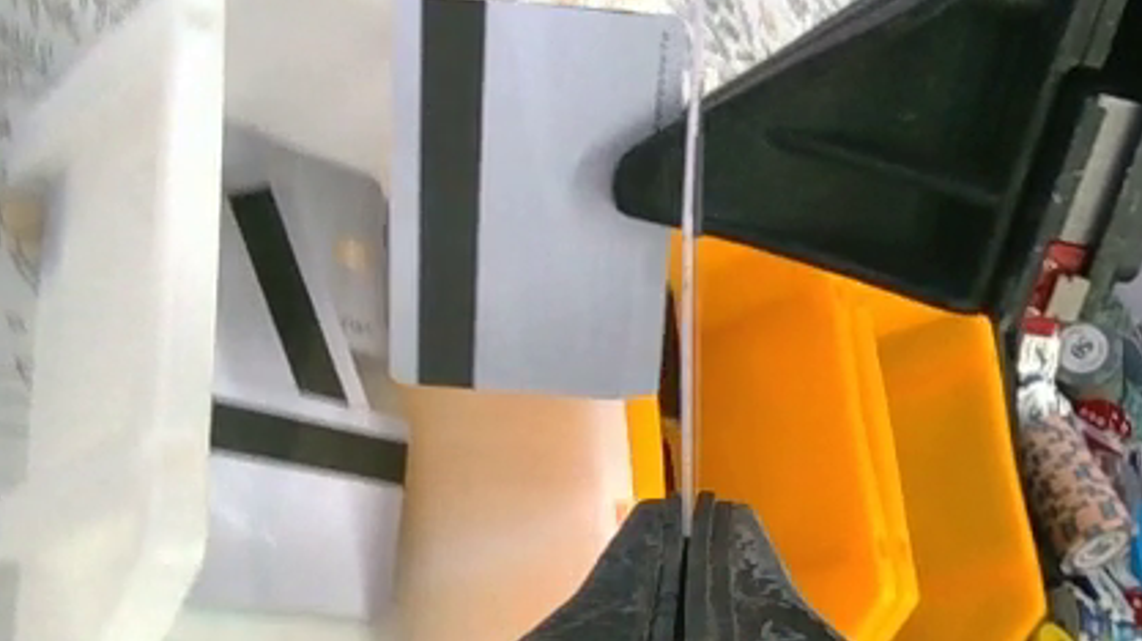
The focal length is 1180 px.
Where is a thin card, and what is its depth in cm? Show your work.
Pixel: (538, 86)
Endpoints: (513, 391), (546, 6)
Apparent size = √((546 - 513)² + (391 - 6)²) = 386 px
Actual size ≈ 8.2 cm
Depth = focal length × actual size / apparent size = 1180 × 8.2 / 386 = 25.1 cm
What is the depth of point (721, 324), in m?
0.429
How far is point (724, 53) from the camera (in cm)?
55.0
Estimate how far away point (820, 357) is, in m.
0.394
